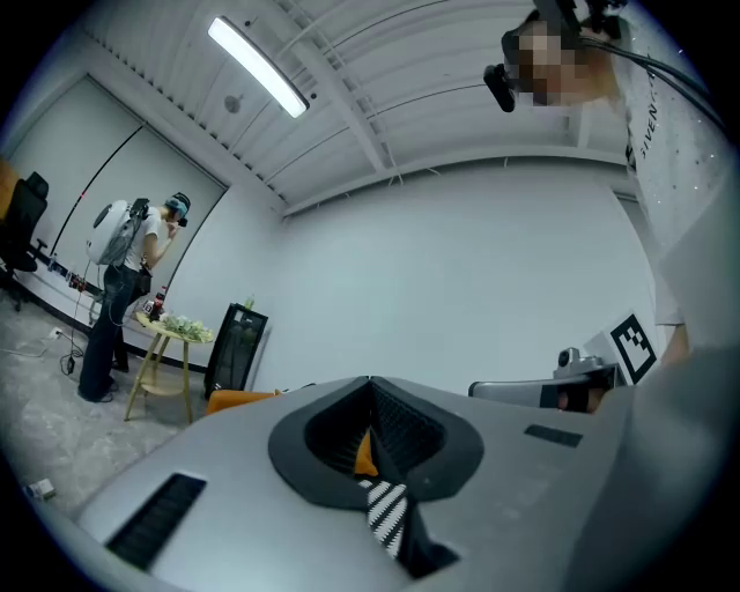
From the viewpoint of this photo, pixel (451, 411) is 0.2ft away.
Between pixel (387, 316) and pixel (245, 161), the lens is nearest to pixel (387, 316).
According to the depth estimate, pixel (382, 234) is 4.9ft from the camera.
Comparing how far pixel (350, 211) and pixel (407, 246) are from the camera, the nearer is pixel (407, 246).
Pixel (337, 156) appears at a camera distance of 5.7ft.
